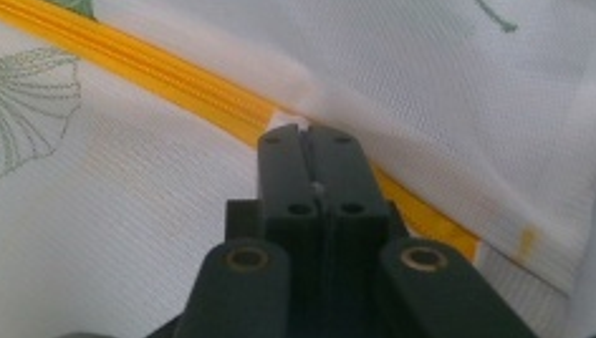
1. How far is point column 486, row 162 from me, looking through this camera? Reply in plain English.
4.6 inches, roughly.
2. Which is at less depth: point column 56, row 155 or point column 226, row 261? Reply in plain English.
It looks like point column 226, row 261 is nearer.
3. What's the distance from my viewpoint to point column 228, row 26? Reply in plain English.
About 6.2 inches from the camera.
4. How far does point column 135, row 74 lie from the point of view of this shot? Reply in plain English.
Point column 135, row 74 sits about 6.2 inches away.
